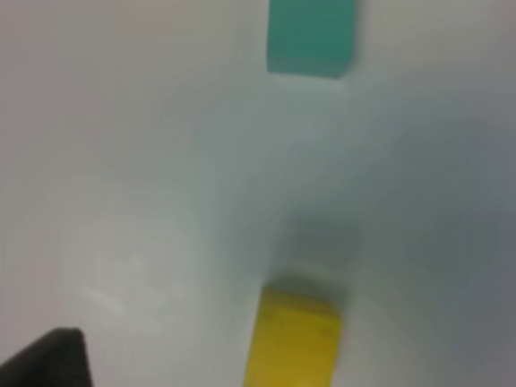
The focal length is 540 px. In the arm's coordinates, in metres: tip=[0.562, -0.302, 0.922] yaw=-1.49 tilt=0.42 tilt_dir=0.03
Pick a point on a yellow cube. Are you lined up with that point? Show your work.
Yellow cube: pixel (297, 329)
Where the gripper would land: (285, 285)
Gap right in the image ≈ 0.004 m
Gap up in the image ≈ -0.016 m
Image right, in the arm's axes = (cos(yaw), sin(yaw)) = (cos(-1.49), sin(-1.49)) = (0.081, -0.997)
Image up, in the arm's axes = (-sin(yaw), cos(yaw)) = (0.997, 0.081)
Move = gap right × image right + gap up × image up = 0.004 × (0.081, -0.997) + (-0.016) × (0.997, 0.081) = (-0.016, -0.005) m
Target = tip + move = (0.562, -0.302) + (-0.016, -0.005) = (0.546, -0.307) m
Distance to move = √((-0.016)² + (-0.005)²) = 0.017 m
Lined up (within 0.02 m)? 0.017 < 0.02, so yes
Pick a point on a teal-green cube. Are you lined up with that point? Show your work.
Teal-green cube: pixel (311, 31)
Where the gripper would land: (285, 285)
Gap right in the image ≈ 0.011 m
Gap up in the image ≈ 0.119 m
Image right, in the arm's axes = (cos(yaw), sin(yaw)) = (cos(-1.49), sin(-1.49)) = (0.081, -0.997)
Image up, in the arm's axes = (-sin(yaw), cos(yaw)) = (0.997, 0.081)
Move = gap right × image right + gap up × image up = 0.011 × (0.081, -0.997) + 0.119 × (0.997, 0.081) = (0.120, -0.001) m
Target = tip + move = (0.562, -0.302) + (0.120, -0.001) = (0.682, -0.303) m
Distance to move = √(0.120² + (-0.001)²) = 0.120 m
Lined up (within 0.02 m)? 0.120 ≥ 0.02, so no
